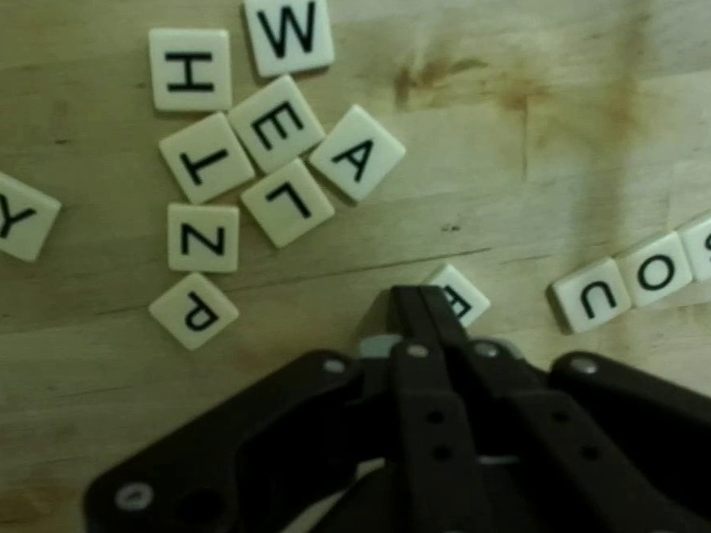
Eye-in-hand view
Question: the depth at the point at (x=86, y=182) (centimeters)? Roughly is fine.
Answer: It's 15cm away.

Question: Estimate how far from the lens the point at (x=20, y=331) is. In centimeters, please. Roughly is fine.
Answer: The point at (x=20, y=331) sits about 16cm away.

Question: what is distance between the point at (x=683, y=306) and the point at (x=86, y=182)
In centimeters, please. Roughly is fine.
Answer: The distance is about 18cm.

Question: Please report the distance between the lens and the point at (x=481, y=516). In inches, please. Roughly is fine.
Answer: Depth: 3in.

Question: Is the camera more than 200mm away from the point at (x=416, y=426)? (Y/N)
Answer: N.

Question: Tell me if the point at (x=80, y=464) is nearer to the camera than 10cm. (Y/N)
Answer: N.

